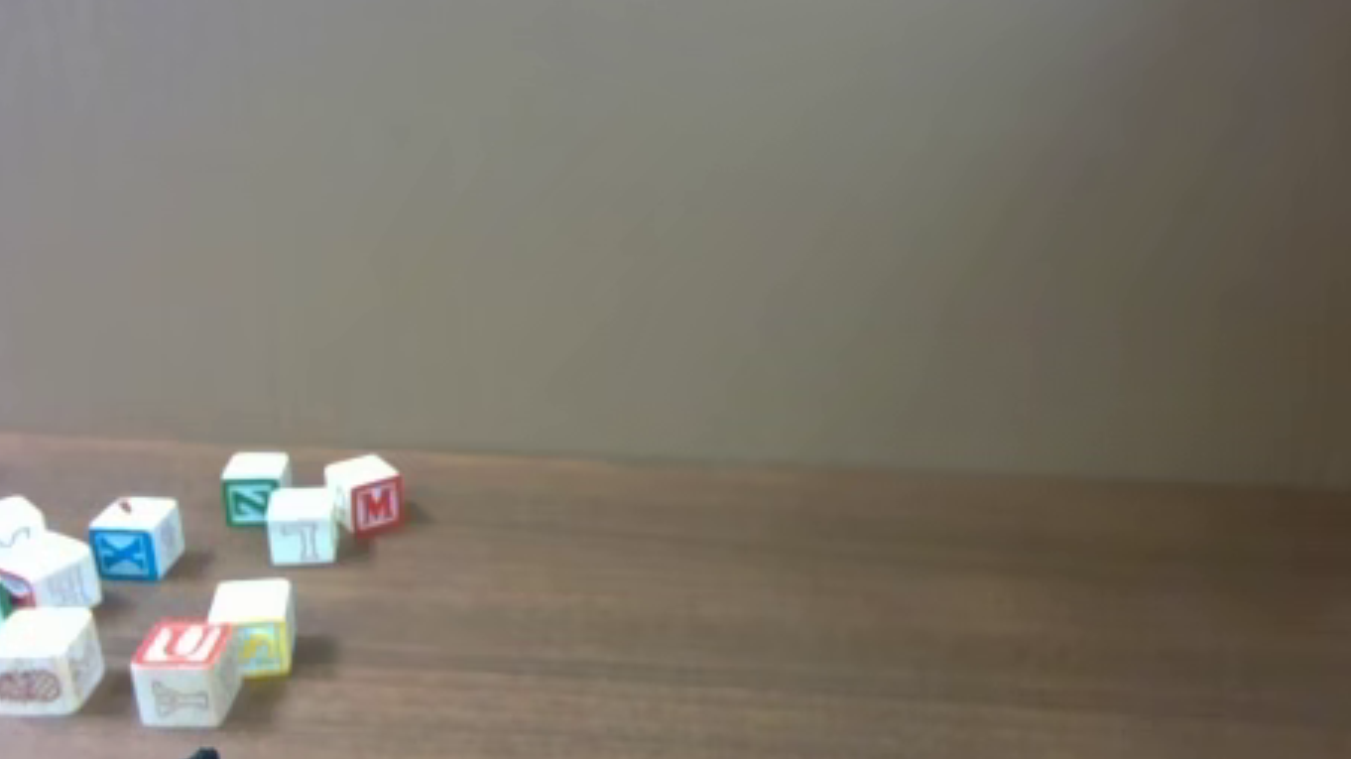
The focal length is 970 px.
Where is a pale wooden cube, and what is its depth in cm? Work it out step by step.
Position in the image: (43, 668)
Opposite edges: (38, 608), (45, 712)
Apparent size = sqrt((45 - 38)^2 + (712 - 608)^2) = 104 px
Actual size ≈ 4.1 cm
Depth = focal length * actual size / apparent size = 970 * 4.1 / 104 = 38.2 cm
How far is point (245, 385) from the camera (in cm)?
61.3
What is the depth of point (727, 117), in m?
0.56
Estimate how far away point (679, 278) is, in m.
0.60
